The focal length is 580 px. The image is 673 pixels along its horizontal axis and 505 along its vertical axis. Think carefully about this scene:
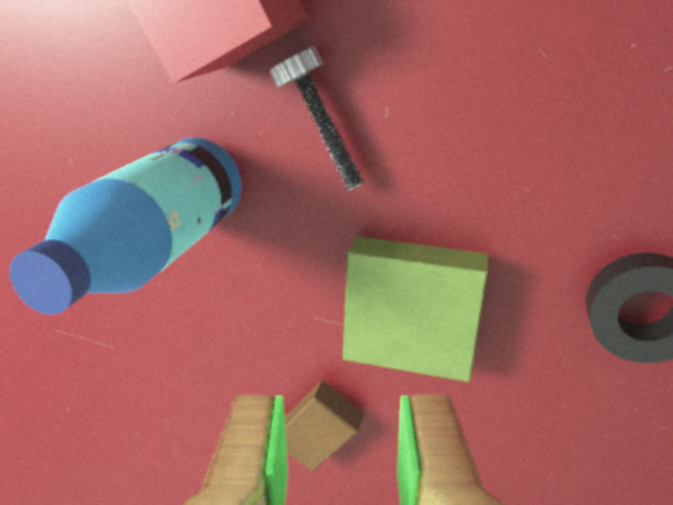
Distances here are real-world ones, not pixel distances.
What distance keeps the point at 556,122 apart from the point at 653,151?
0.169ft

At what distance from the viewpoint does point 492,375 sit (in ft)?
1.257

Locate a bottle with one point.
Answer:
(128, 225)

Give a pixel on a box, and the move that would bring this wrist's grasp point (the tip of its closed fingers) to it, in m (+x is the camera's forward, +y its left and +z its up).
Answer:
(413,307), offset (0.230, -0.045, 0.004)

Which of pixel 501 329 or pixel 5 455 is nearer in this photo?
pixel 501 329

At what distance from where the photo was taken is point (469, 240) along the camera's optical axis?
34.9 cm

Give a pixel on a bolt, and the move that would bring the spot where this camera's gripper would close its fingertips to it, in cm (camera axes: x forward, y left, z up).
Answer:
(325, 125), offset (20.7, 0.7, 10.7)

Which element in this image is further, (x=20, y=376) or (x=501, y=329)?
(x=20, y=376)

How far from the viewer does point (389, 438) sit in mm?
426

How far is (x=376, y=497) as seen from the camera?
0.453m

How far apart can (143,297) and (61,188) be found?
9.6 cm

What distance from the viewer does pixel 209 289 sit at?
41.3cm

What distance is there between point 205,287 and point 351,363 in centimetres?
11.6

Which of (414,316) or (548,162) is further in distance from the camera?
(414,316)

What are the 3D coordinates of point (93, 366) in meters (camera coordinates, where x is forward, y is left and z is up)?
(0.473, 0.197, -0.092)

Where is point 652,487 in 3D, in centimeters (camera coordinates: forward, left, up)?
(38.7, -21.0, -15.6)

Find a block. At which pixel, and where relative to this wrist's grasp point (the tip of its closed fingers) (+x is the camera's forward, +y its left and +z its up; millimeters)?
(320, 425), offset (291, 13, -85)

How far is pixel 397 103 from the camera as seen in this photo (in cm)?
32.8

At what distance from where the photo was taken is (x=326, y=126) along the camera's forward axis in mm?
324

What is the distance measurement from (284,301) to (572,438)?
213 mm

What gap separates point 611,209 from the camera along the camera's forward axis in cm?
32.2
